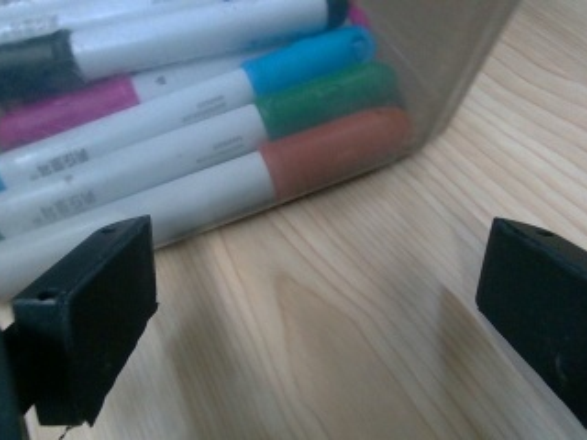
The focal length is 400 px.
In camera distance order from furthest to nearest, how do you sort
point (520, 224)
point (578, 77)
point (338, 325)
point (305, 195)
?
point (578, 77) → point (305, 195) → point (338, 325) → point (520, 224)

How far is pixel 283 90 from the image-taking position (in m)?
0.122

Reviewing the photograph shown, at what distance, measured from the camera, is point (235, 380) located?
3.92 inches

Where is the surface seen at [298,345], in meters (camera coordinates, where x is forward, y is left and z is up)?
(0.104, -0.001, -0.033)

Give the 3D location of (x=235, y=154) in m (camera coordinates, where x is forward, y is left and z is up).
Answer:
(0.118, 0.017, 0.019)

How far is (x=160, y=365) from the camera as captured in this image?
0.101m

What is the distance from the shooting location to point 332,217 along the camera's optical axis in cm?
12.3

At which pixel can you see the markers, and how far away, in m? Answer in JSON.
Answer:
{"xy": [164, 173], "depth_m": 0.115}

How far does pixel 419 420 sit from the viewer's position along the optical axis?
3.71 inches

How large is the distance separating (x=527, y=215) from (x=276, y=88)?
0.085m

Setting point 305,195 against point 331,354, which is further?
point 305,195

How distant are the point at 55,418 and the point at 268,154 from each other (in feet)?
0.267

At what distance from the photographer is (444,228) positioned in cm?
12.0

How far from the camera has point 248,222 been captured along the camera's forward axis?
0.123m

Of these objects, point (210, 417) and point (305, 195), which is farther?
point (305, 195)

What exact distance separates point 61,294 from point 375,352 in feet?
0.244

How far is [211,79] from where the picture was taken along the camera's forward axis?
123 millimetres

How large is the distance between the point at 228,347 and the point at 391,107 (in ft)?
0.284
